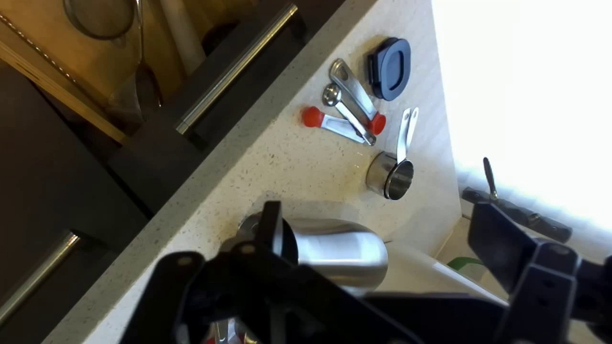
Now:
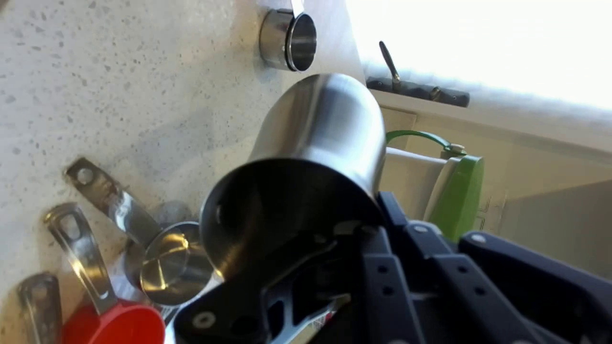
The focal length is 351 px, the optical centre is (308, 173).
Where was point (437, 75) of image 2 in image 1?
[540, 200]
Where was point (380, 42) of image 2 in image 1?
[485, 158]
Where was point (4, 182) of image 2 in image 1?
hidden
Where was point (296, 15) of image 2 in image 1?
[399, 162]
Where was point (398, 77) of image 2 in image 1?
[495, 194]
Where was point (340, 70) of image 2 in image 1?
[433, 188]
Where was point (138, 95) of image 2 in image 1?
hidden
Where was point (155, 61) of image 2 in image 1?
[294, 190]
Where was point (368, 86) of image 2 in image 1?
[464, 195]
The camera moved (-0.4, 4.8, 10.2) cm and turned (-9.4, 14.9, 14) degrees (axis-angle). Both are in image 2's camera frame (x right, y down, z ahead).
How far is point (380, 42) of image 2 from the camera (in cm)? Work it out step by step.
Same point in image 1: (485, 158)
Lens distortion: small
Without the rotation = (485, 158) rotated by (9.4, -14.9, -14) degrees = (371, 74)
Parallax in y = 74 − 42 = 32 px
Pixels from centre = 74 − 173 = -99 px
Depth = (focal length × move down − pixels from centre × move ahead) ÷ parallax = (351 × 4.8 − (-99) × 10.2) ÷ 32 = (1684.8 − (-1009.8)) ÷ 32 = 2694.6 ÷ 32 = 84.2 cm
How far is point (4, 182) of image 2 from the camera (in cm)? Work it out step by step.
Same point in image 1: hidden, so can't triangulate
Depth by eye ≈ 16.9 cm
